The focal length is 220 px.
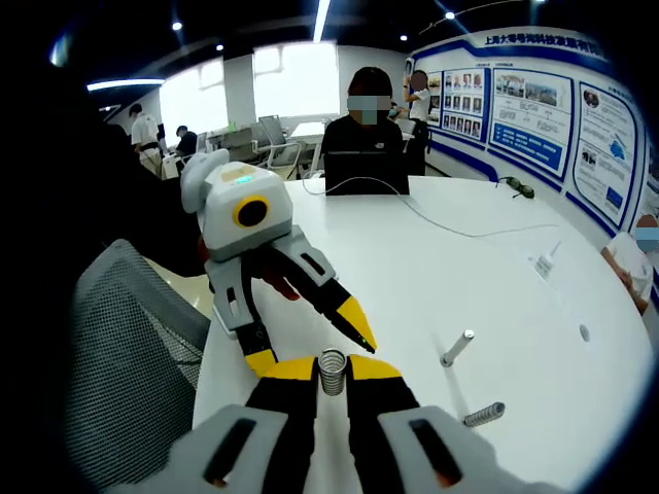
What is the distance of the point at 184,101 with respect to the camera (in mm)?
2895

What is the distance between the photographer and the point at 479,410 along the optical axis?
142 millimetres

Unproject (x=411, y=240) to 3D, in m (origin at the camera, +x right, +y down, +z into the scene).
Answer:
(0.144, -0.027, 0.381)

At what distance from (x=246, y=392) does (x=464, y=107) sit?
358.7 centimetres

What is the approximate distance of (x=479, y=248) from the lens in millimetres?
357

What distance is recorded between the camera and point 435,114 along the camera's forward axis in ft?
9.68

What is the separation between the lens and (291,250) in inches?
7.10

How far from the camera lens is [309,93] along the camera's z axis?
3.45 metres

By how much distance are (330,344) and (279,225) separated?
0.14 meters

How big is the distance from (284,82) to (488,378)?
15.855 feet

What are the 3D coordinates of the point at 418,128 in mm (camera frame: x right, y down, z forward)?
(909, -1352, 1903)

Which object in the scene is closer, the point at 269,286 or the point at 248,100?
the point at 269,286

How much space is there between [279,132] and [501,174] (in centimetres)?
269.5

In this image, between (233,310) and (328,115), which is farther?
(328,115)

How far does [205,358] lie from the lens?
20.4 centimetres

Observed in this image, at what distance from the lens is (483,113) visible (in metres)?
1.84

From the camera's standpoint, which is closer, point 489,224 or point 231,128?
point 489,224

